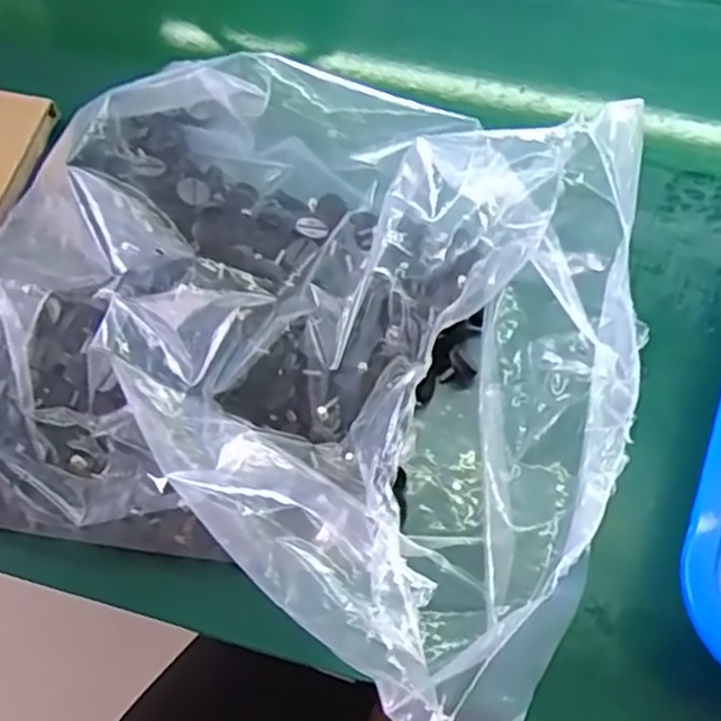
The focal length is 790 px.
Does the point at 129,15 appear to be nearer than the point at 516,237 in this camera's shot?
No

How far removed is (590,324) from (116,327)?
0.20 meters

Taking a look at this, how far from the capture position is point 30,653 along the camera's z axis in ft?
4.46

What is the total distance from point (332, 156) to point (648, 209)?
173mm

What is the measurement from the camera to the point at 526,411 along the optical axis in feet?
1.17

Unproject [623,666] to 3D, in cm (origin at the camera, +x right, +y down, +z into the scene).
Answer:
(11.1, 12.9, 32.1)

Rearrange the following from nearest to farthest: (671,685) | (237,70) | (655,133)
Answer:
(671,685)
(237,70)
(655,133)

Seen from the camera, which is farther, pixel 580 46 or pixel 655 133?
pixel 580 46

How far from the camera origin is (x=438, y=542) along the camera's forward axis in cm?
34.2

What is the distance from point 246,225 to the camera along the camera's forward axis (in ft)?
1.33

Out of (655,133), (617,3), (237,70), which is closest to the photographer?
(237,70)

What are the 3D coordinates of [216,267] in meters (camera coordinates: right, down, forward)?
(-0.069, -0.044, 0.389)

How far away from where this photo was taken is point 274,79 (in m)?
0.36

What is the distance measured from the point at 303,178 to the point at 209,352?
4.71 inches

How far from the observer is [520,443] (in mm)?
349

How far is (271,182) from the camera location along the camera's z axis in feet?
1.38

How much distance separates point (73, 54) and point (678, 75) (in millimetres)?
836

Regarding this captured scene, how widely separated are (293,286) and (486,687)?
0.20 m

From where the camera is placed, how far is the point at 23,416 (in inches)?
14.22

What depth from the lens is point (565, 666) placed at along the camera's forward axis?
1.031 ft

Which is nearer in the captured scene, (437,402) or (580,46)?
(437,402)

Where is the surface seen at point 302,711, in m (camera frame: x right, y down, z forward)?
(-0.043, 0.263, 0.575)

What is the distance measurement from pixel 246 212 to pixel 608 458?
21.2 centimetres
